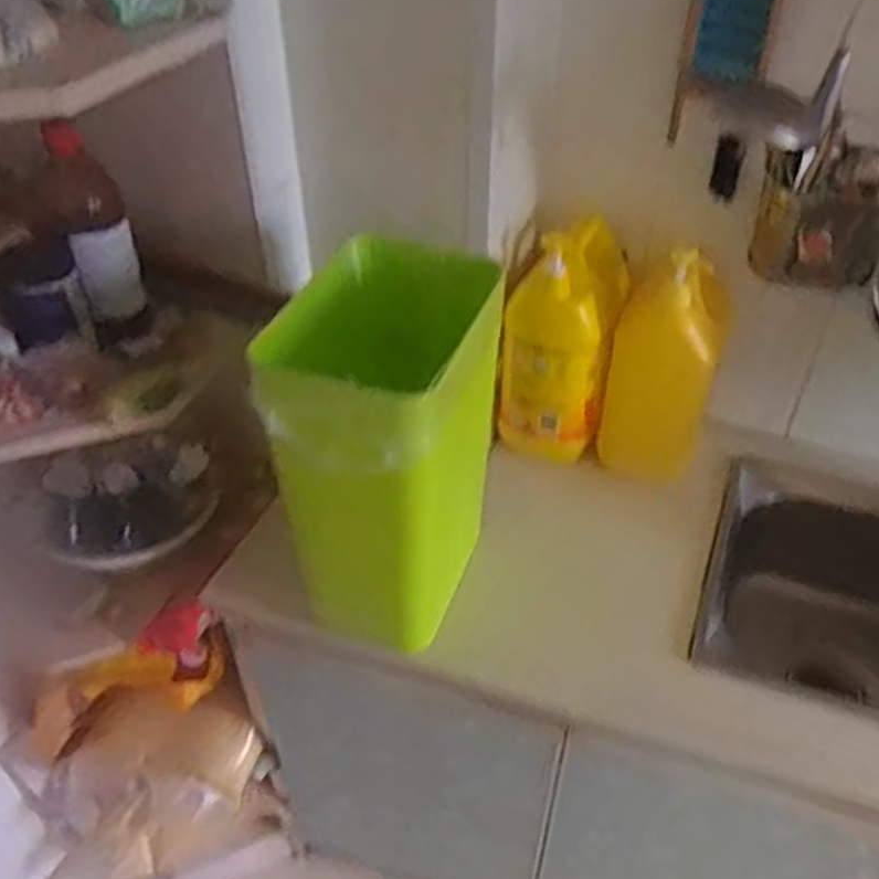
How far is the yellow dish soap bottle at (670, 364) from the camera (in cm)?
106.0
